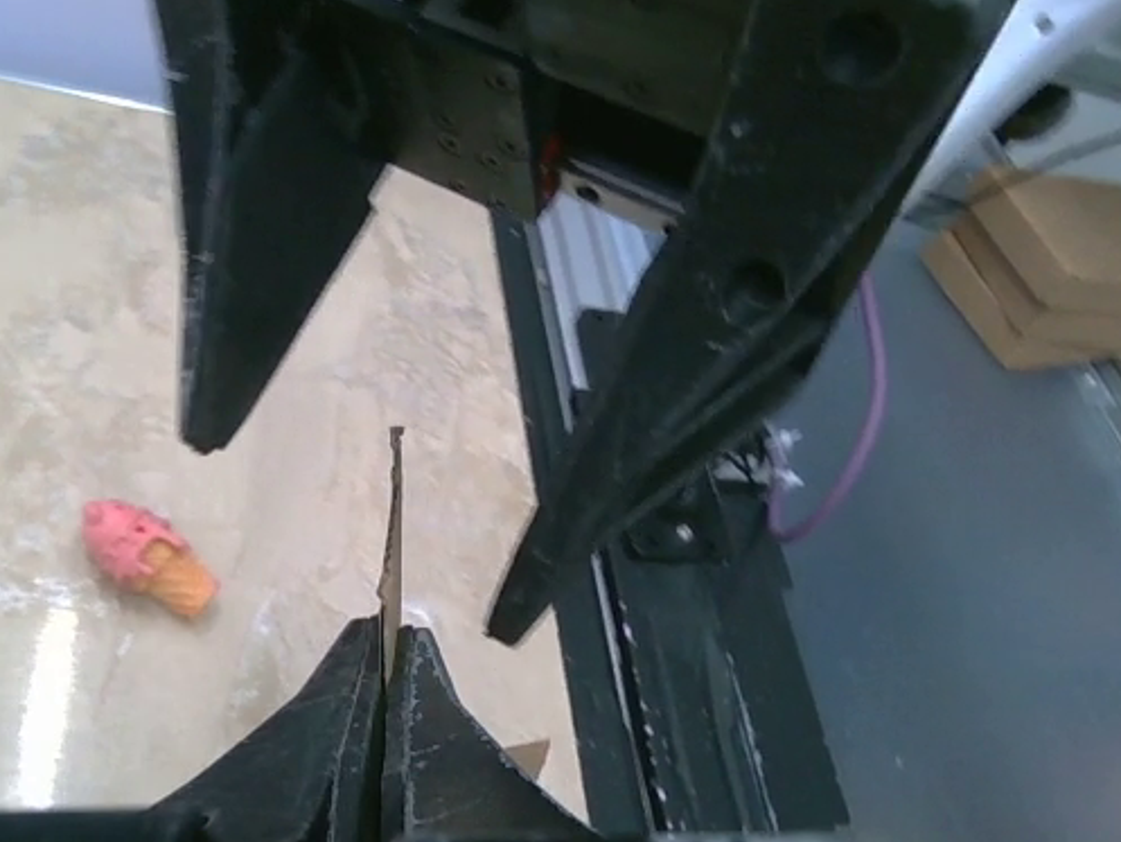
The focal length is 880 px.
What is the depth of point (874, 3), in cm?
8.7
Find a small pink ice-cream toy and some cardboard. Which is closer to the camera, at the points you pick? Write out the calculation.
Small pink ice-cream toy: at (131, 542), depth ≈ 40.2 cm
Cardboard: at (1067, 233), depth ≈ 72.2 cm
Comparison: 40.2 < 72.2
Answer: small pink ice-cream toy
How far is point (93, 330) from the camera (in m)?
0.500
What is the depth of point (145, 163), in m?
0.586
